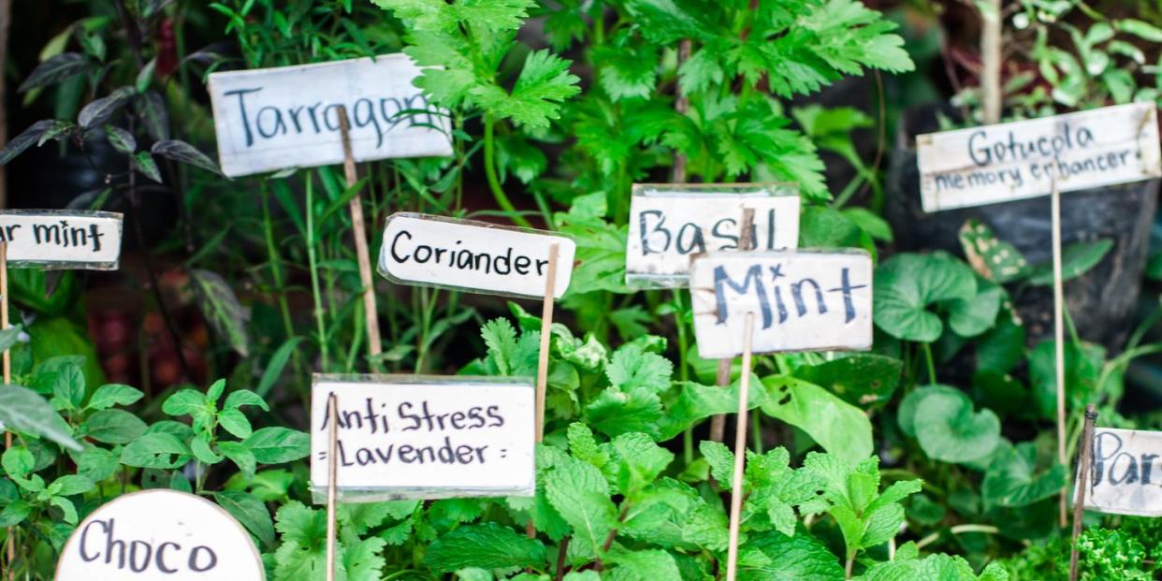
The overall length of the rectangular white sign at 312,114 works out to 4.8 inches.
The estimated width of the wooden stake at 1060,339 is 0.2 inches.
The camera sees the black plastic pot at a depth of 37.4 inches.
